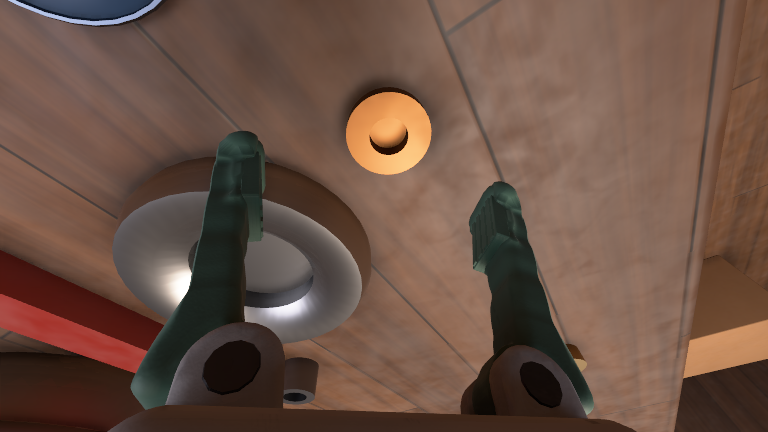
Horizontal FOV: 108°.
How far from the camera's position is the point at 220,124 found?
15.9 cm

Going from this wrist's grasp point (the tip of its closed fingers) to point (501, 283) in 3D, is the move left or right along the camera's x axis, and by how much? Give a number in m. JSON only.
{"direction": "right", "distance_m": 0.045}

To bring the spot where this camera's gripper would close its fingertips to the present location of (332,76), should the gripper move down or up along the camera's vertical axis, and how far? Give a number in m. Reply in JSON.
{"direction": "up", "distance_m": 0.057}

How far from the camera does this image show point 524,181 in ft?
0.63

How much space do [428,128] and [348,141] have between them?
45mm

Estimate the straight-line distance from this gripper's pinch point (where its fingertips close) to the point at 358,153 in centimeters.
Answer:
3.7

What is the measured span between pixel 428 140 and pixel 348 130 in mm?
46

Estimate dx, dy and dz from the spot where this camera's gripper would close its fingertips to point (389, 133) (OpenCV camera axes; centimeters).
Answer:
(0.6, -3.4, 3.2)

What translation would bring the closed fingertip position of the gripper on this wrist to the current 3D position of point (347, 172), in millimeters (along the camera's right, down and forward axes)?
(-21, -13, 47)

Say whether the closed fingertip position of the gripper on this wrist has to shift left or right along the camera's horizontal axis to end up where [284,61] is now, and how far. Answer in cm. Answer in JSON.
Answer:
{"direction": "left", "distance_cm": 4.7}

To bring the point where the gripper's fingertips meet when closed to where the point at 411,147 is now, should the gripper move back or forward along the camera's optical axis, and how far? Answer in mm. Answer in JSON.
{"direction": "forward", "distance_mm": 28}

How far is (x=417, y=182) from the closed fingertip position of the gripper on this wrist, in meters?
0.06

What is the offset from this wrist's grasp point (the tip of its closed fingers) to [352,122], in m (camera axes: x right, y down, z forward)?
(-0.014, -0.035, 0.017)

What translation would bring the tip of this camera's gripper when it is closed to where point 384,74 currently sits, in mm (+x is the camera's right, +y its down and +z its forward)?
(3, -59, 13)

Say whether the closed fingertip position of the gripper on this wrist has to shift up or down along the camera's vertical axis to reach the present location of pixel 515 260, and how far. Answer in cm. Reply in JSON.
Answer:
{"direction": "down", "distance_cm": 3.1}

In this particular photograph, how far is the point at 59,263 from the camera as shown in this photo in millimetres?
219

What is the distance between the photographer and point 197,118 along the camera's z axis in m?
0.16

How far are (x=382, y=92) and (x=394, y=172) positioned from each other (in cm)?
4.7

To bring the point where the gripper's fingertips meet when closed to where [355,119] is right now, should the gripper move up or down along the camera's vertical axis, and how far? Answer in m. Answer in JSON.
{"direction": "up", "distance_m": 0.036}

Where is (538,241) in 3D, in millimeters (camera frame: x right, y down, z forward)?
(126, 21, 229)
